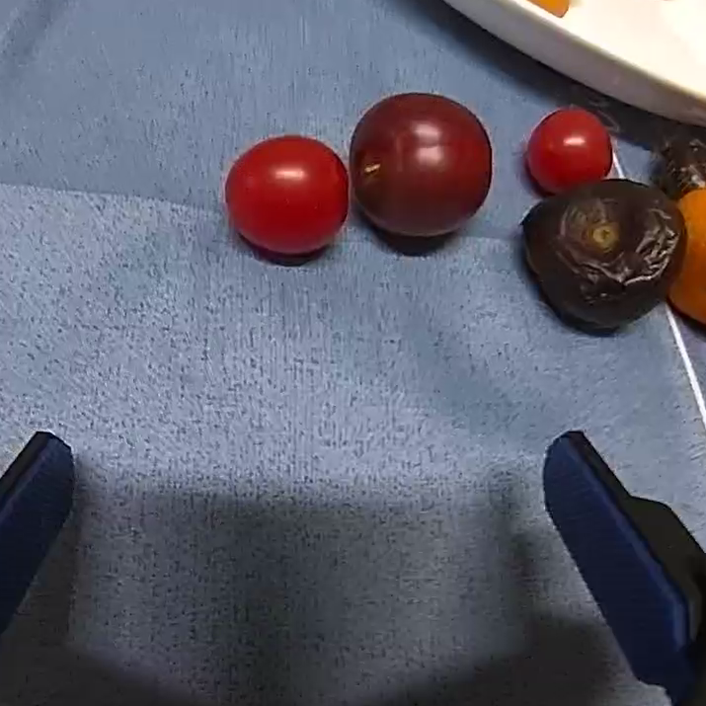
Moving the dark wrinkled fruit seen at (603, 246) over to the small red tomato seen at (285, 193) requires a horizontal shift in the frame to the left.
Left/right direction to push the white plate seen at (697, 54) to the small red tomato seen at (285, 193): left.
Toward the white plate seen at (697, 54), the dark wrinkled fruit seen at (603, 246) must move in the image in this vertical direction: up.
